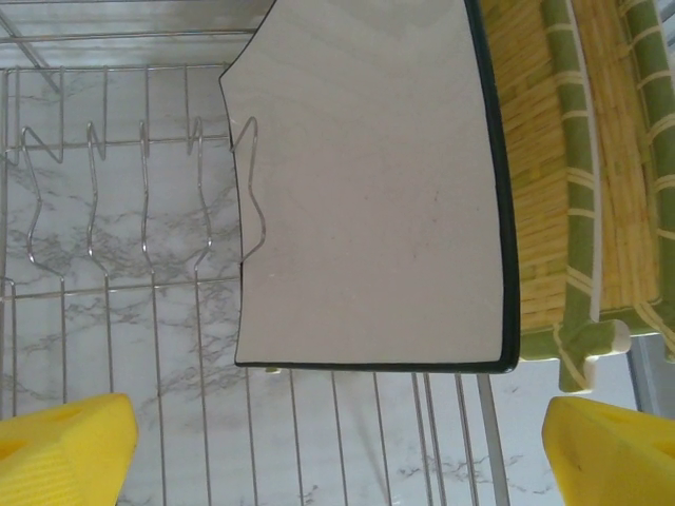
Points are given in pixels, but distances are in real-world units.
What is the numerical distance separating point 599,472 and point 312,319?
14.9 cm

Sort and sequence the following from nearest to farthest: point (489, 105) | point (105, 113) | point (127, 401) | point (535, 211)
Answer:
point (127, 401)
point (489, 105)
point (535, 211)
point (105, 113)

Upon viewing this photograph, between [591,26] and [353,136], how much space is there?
101 millimetres

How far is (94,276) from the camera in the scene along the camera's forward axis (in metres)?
0.31

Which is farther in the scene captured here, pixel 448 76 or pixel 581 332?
pixel 448 76

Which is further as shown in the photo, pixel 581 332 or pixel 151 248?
pixel 151 248

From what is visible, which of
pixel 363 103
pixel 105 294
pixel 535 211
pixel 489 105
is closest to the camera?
pixel 489 105

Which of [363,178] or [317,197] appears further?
[317,197]

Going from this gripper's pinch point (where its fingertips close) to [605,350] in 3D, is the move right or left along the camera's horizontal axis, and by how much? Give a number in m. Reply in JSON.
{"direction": "right", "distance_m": 0.066}

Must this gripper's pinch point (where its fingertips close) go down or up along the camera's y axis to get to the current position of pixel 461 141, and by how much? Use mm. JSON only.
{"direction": "up", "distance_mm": 71}

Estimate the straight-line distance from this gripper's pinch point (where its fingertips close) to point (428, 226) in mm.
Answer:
72

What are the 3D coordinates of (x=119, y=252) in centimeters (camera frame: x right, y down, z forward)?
(-16.7, -0.3, 31.8)

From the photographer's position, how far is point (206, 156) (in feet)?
1.10

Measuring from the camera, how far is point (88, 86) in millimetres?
332

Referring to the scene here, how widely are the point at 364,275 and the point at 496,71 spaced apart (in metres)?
0.10

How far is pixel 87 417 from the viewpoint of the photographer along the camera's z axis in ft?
0.26

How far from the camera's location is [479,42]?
12.2 centimetres

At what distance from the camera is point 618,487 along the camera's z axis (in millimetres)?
71

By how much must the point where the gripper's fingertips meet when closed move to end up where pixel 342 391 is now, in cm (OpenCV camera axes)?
(0.3, 6.8, 22.4)

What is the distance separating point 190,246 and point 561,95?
0.27 m

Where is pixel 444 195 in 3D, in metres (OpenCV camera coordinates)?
(0.034, -0.020, 0.133)

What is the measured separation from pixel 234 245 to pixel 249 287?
61mm

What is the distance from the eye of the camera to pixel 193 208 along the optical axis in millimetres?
329

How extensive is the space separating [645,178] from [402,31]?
100mm

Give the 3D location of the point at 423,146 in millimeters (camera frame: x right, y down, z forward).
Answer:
(30, -38, 143)

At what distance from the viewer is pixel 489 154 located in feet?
0.39

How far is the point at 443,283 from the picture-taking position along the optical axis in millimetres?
131
